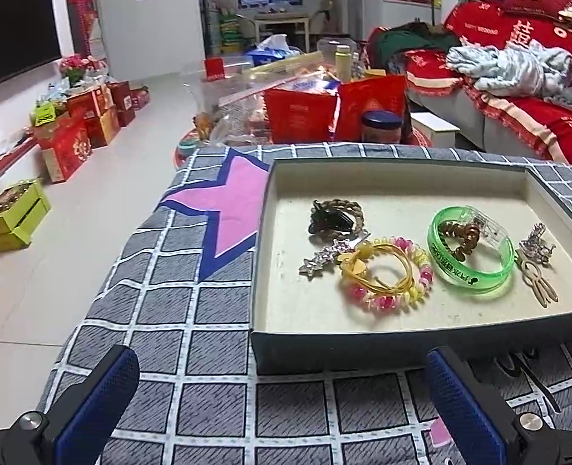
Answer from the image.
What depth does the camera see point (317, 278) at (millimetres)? Roughly 244 mm
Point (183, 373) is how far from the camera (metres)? Roughly 0.185 m
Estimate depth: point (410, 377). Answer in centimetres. Roughly 17.6 cm
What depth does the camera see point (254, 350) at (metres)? Roughly 0.174 m
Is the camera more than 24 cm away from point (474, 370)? No
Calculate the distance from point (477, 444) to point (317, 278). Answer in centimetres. Roughly 18.3 cm
